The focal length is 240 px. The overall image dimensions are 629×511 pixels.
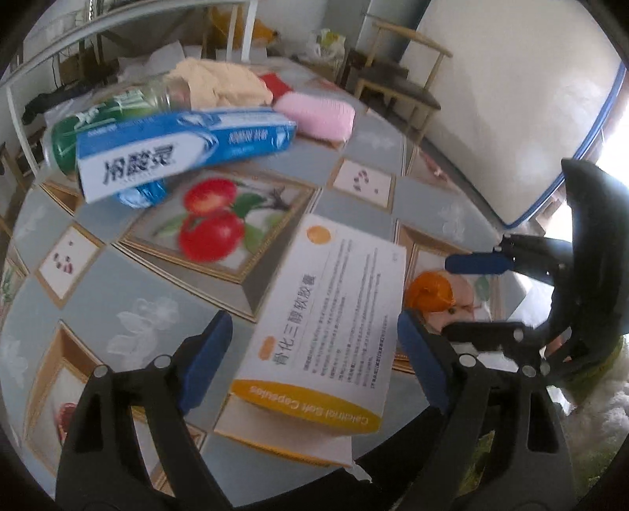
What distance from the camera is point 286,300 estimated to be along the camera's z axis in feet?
0.384

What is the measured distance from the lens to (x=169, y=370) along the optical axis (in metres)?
0.064

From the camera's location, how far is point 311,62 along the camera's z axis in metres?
1.222

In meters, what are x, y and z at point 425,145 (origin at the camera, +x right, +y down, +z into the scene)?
(0.764, -0.733, 1.453)

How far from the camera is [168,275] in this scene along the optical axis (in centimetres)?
13.9

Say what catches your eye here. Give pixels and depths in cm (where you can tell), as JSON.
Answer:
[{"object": "table", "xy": [118, 283], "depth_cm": 12.5}, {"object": "green bottle", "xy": [103, 118]}, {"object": "capsule box", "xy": [326, 314], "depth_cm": 11.6}, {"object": "scrap", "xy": [430, 292], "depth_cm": 15.4}]

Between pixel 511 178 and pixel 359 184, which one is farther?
pixel 511 178

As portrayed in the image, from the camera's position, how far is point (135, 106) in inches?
6.62

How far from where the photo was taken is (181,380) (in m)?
0.063

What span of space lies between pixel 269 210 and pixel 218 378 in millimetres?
130

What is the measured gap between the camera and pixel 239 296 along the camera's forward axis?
14.4 centimetres

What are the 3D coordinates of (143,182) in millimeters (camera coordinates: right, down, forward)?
(-123, -49, 136)

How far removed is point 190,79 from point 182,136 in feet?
0.387

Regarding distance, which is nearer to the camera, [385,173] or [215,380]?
[215,380]

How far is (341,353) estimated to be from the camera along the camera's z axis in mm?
105

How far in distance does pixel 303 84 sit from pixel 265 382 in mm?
489

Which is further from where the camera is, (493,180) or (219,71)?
(493,180)

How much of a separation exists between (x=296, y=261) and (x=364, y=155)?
0.192 m
